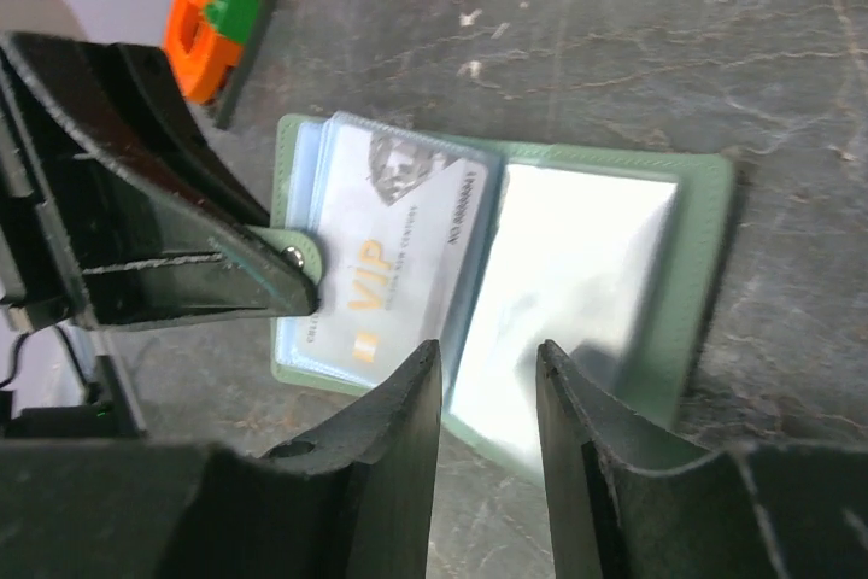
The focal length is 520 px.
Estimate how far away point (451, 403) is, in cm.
18.7
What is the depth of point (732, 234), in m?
0.138
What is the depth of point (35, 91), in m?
0.162
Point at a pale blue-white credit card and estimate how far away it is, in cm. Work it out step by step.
Position in the image: (396, 193)
Opposite edges: (345, 380), (408, 131)
Apparent size = sqrt((408 - 345)**2 + (380 - 131)**2) = 257 px
True size ~ 9.4 cm
Depth = focal length * true size / apparent size = 520 * 9.4 / 257 = 19.0 cm
